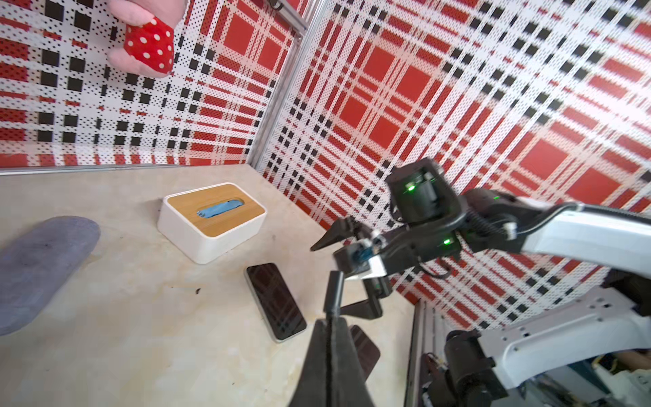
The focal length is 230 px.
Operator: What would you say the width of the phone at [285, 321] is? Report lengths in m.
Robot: 0.065 meters
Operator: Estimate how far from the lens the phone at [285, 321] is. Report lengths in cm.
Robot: 40.4 centimeters
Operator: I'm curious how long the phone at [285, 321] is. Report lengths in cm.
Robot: 14.5 centimeters
